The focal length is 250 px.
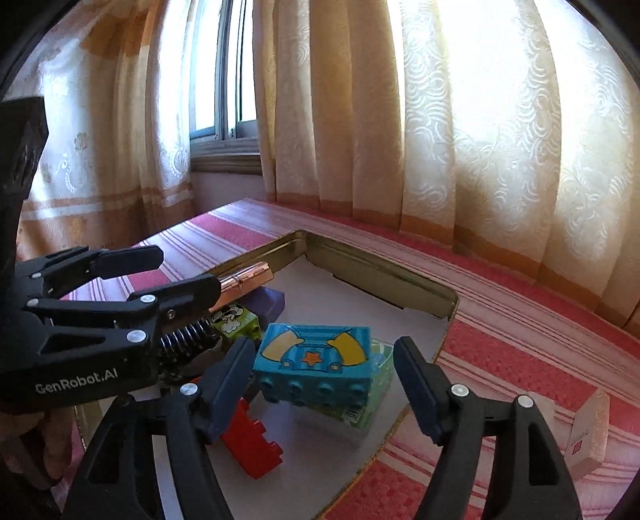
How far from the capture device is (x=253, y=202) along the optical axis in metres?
0.54

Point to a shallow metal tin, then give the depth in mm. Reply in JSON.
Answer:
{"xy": [383, 275], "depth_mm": 241}

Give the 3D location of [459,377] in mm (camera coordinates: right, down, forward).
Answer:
(117, 87, 174)

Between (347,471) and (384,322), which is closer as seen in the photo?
(347,471)

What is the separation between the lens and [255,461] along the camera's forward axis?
93mm

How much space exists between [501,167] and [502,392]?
0.29 metres

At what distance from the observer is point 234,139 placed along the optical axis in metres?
0.68

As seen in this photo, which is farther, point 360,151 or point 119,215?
point 119,215

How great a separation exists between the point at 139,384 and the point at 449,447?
0.325 ft

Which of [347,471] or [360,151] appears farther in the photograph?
[360,151]

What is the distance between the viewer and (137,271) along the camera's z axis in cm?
13.8

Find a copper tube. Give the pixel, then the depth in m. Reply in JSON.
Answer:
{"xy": [244, 282], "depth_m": 0.201}

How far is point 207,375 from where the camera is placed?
0.08 m

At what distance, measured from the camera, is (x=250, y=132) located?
2.264ft

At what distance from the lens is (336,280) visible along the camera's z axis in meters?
0.28

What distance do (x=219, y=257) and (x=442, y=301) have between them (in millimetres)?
291

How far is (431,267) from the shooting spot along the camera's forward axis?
322mm

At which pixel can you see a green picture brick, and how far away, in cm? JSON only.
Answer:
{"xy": [235, 320], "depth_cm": 18.0}

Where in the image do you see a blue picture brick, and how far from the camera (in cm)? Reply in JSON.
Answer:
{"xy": [316, 359], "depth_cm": 12.3}

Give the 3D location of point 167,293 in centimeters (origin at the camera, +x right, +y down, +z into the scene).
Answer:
(-7.0, 0.8, 9.5)

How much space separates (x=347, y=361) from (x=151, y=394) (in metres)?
0.16

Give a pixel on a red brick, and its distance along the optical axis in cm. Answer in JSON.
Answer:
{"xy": [249, 443], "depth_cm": 9.8}

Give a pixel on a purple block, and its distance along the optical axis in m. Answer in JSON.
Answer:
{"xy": [271, 299], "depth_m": 0.220}
